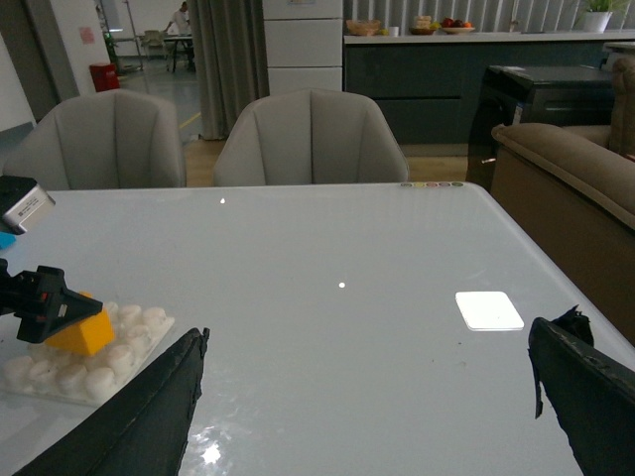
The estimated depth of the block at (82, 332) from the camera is 380 millimeters.
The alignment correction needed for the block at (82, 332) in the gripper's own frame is 236 millimeters left and 196 millimeters down.
